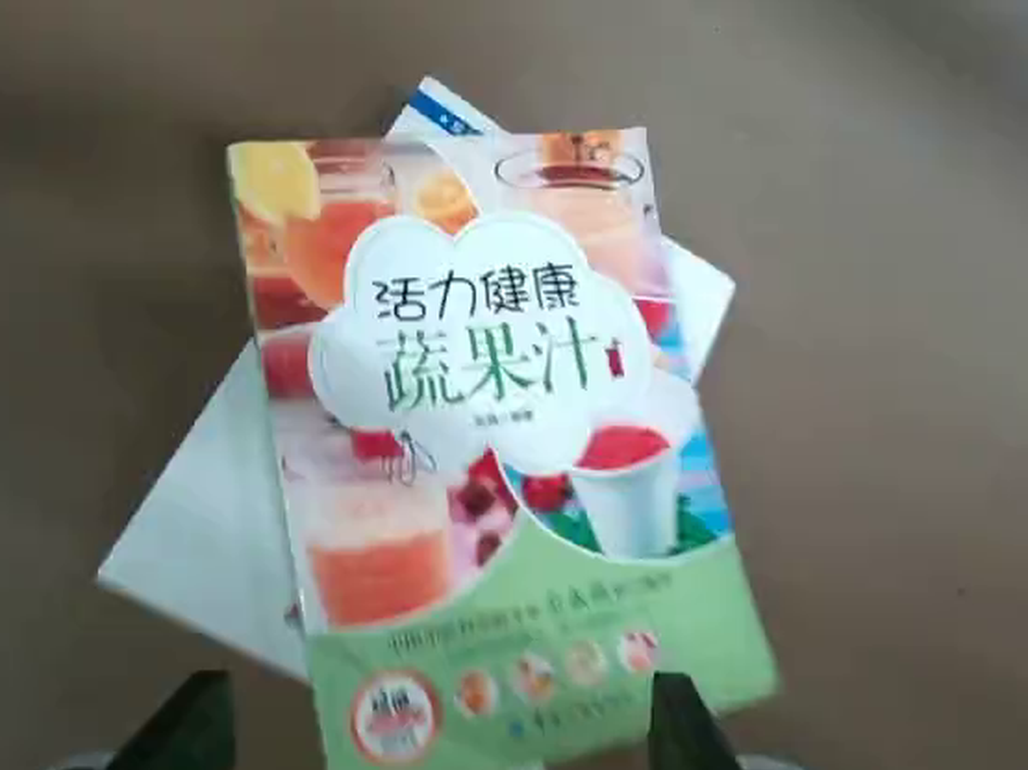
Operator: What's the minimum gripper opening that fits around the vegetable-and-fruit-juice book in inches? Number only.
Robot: 7
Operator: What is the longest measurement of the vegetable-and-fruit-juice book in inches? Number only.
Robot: 10
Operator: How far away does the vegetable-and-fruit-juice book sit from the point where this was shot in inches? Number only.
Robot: 11
